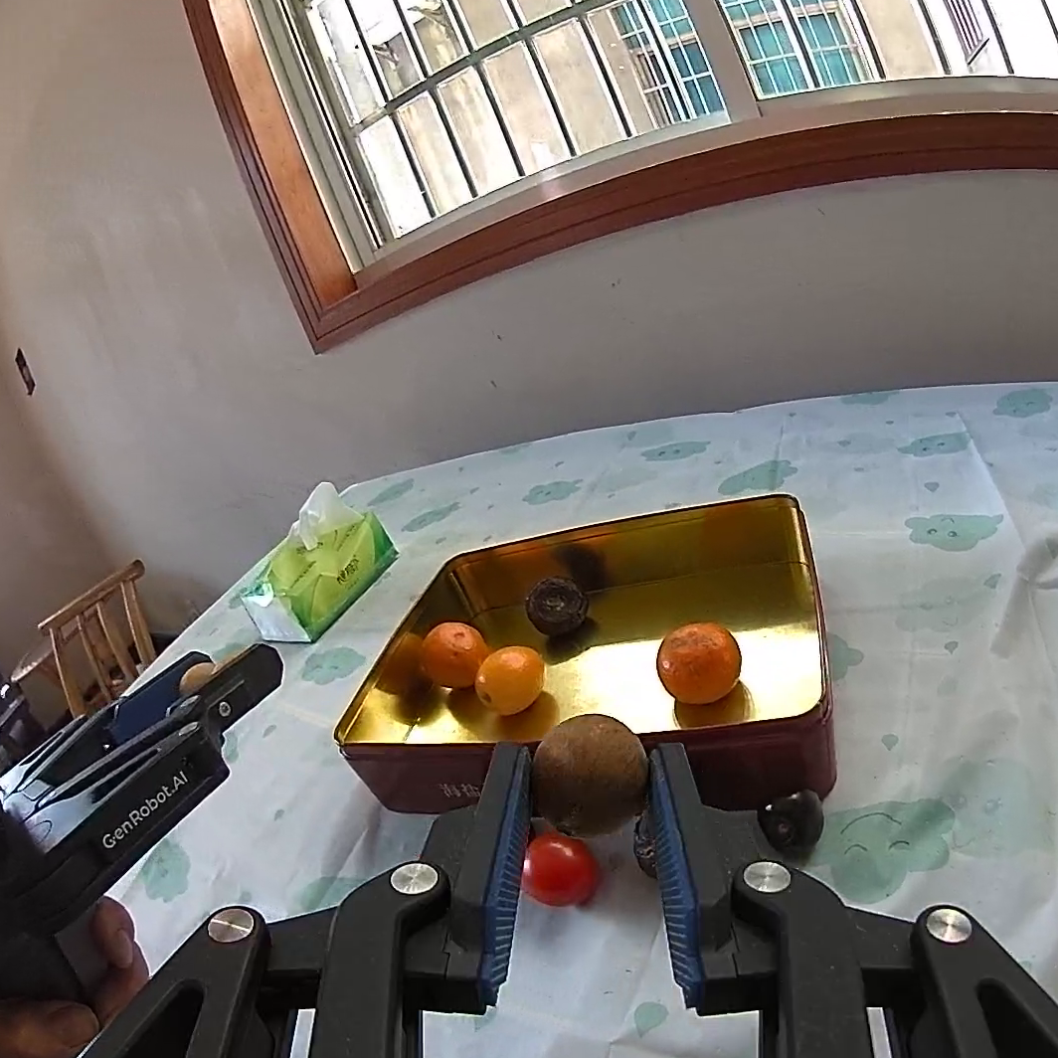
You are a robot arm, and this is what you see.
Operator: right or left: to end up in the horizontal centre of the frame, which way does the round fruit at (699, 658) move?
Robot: Left
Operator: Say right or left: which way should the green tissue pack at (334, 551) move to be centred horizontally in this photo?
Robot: Right
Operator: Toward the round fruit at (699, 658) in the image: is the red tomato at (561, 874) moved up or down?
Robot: Up
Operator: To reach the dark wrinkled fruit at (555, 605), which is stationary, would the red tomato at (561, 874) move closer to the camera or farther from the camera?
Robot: Farther
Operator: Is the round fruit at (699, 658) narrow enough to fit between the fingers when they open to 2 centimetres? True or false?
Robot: False
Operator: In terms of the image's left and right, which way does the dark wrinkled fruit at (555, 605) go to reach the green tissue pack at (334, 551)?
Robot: Left
